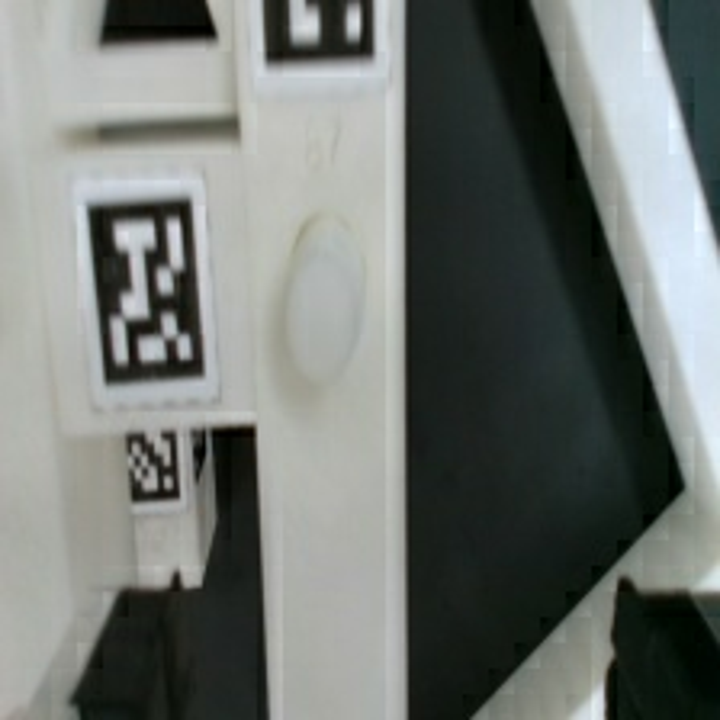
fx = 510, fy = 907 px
**Question:** Give me the width of the shallow round boss, please. I need it in m.
**Answer:** Roughly 0.013 m.

**Question:** Hey, which is nearer the camera, the shallow round boss or the chair?
**Answer:** The shallow round boss.

**Question:** What depth does the camera see the square tag at? I need it in m.
**Answer:** Roughly 0.098 m.

